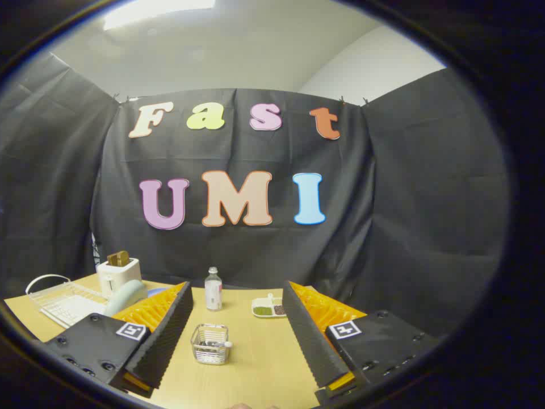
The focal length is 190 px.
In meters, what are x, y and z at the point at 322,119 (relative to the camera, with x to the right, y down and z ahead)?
(0.327, -0.598, 1.016)

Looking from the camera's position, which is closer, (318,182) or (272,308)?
(272,308)

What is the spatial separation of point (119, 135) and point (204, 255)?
1066 mm

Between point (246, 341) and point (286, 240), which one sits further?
point (286, 240)

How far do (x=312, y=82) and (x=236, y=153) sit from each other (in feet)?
6.107

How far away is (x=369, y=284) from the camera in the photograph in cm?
79.9

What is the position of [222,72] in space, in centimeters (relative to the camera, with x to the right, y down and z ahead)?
(-44.9, -165.4, 147.4)

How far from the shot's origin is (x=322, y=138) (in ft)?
3.243

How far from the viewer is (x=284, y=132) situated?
97.0 centimetres

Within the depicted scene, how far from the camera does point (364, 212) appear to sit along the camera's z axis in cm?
90.9

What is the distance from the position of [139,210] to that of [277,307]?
0.873 meters

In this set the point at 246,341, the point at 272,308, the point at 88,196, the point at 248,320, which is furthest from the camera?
the point at 88,196

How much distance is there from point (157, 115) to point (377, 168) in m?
1.392

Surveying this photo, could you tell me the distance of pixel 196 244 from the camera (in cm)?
84.5

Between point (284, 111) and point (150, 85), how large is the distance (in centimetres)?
171.5

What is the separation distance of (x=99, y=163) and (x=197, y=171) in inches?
30.25

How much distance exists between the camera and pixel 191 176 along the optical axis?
874 millimetres

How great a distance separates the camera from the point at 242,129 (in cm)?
94.8

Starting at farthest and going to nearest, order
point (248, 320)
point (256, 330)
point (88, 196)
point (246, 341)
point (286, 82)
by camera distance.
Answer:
point (286, 82) → point (88, 196) → point (248, 320) → point (256, 330) → point (246, 341)

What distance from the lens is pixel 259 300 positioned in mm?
616

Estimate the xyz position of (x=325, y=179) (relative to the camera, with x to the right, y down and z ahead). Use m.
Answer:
(0.280, -0.148, 0.942)

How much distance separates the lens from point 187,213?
0.850 meters

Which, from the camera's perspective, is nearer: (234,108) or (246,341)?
(246,341)
